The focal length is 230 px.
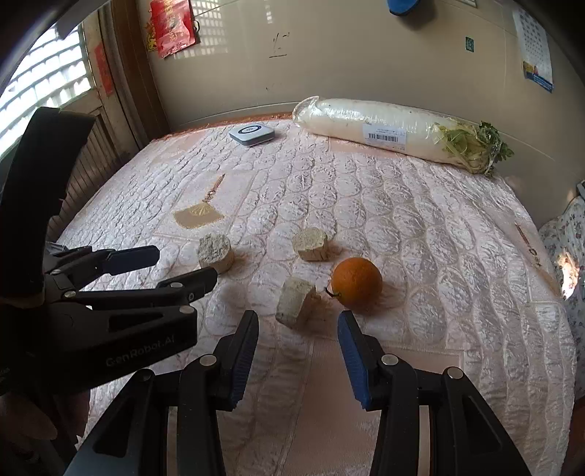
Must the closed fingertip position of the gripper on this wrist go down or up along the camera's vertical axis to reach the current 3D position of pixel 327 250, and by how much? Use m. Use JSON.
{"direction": "up", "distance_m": 0.044}

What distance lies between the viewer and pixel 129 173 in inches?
15.37

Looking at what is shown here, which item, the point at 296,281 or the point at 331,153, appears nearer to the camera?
the point at 296,281

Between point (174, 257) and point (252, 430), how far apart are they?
0.165 meters

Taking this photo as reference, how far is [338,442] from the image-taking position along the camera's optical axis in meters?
0.092

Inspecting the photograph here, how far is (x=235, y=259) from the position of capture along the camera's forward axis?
0.606 feet

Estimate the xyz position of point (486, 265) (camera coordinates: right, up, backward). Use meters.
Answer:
(0.168, -0.005, -0.142)

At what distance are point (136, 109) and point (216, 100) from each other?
29.5cm

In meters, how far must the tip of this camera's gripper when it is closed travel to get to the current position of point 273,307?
0.028

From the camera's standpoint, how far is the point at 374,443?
0.287 feet

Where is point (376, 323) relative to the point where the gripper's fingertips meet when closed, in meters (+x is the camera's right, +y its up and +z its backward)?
(0.052, -0.005, -0.005)

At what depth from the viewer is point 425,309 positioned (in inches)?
5.27

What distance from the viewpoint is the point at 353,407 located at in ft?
0.342

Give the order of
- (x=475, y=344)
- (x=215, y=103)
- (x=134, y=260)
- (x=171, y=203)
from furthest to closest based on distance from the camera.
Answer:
1. (x=215, y=103)
2. (x=171, y=203)
3. (x=134, y=260)
4. (x=475, y=344)

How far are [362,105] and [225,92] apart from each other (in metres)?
0.541

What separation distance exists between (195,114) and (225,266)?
2.438 ft

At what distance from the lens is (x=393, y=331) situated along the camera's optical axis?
5.07 inches

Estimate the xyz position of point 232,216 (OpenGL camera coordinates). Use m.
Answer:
(-0.063, 0.045, -0.223)

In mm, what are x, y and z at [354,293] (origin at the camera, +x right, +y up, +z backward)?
(35, -19, -127)

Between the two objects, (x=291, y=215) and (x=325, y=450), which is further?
(x=291, y=215)

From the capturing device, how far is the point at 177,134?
0.498 metres

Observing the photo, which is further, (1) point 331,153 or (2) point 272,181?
(1) point 331,153

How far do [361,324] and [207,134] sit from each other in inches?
19.47

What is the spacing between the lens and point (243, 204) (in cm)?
23.2

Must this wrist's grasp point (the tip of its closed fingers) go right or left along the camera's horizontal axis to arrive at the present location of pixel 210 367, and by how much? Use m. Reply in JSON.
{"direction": "left", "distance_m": 0.031}

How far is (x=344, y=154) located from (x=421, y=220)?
0.150 metres

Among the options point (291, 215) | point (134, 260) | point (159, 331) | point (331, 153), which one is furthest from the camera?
point (331, 153)
